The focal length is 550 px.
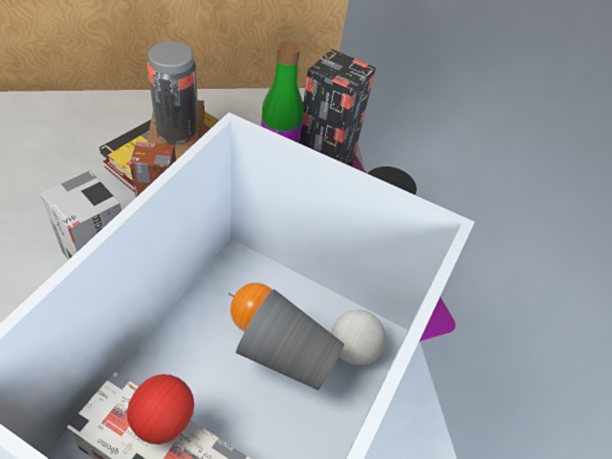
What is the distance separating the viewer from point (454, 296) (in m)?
1.53

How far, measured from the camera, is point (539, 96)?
2.19m

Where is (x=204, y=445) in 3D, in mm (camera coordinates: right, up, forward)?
(-102, -215, 544)

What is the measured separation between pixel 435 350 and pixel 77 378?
3.386ft

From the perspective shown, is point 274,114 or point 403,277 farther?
point 274,114

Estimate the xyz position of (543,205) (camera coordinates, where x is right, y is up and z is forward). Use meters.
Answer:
(0.765, 0.079, 1.801)

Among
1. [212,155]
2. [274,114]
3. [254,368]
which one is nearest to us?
[212,155]

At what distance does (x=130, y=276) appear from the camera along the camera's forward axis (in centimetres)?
57.6

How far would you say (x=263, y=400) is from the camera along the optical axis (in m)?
0.65

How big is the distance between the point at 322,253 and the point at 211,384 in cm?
21.2

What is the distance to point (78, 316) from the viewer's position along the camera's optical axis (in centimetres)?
51.9

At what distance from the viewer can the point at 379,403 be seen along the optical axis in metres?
0.43

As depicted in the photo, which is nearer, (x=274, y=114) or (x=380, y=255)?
(x=380, y=255)

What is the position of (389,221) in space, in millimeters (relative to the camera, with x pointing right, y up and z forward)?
(92, 9, 611)

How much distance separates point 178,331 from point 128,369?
0.07 metres

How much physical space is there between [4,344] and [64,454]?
8.20 inches

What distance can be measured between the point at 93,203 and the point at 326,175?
0.29 meters

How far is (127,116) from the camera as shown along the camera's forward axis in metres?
0.95

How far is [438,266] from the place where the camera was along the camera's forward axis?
24.41 inches

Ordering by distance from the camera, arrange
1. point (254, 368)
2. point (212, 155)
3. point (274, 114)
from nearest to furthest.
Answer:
point (212, 155) → point (254, 368) → point (274, 114)

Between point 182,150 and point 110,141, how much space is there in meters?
0.16

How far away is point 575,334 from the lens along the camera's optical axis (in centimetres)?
149.5
